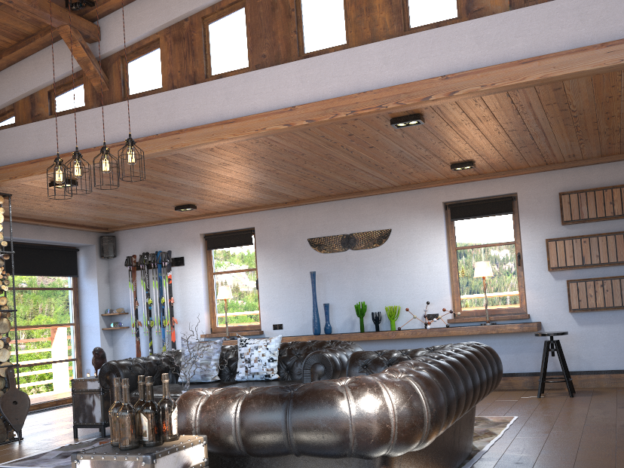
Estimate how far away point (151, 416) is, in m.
2.75
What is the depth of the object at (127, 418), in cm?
275.4
